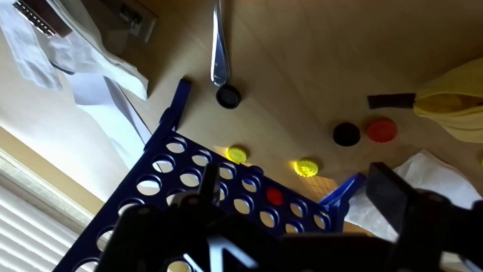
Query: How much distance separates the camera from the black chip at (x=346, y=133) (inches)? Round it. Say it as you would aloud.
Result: Thirteen inches
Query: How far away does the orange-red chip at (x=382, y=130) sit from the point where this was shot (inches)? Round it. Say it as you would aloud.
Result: Twelve inches
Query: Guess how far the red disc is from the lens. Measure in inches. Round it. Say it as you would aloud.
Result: Fourteen inches
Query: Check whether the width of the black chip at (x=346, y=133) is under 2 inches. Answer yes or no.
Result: Yes
